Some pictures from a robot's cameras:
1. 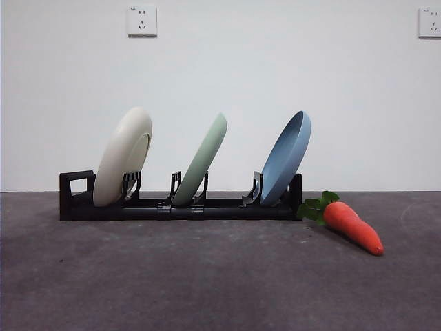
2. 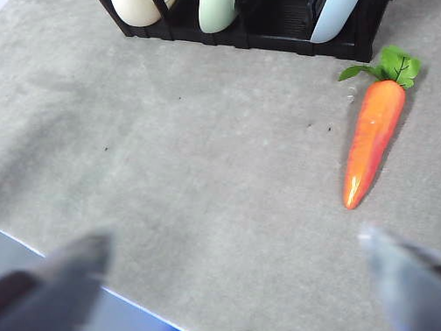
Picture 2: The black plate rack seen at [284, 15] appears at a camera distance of 54.1 cm.
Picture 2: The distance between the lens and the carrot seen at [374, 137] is 38.3 cm.
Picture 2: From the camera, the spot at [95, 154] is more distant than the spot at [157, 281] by 12.4 cm.
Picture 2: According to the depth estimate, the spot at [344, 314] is 34.6 cm from the camera.
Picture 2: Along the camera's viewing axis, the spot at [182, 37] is 59.6 cm out.
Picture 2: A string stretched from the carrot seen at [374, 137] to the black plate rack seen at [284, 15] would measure 24.9 cm.
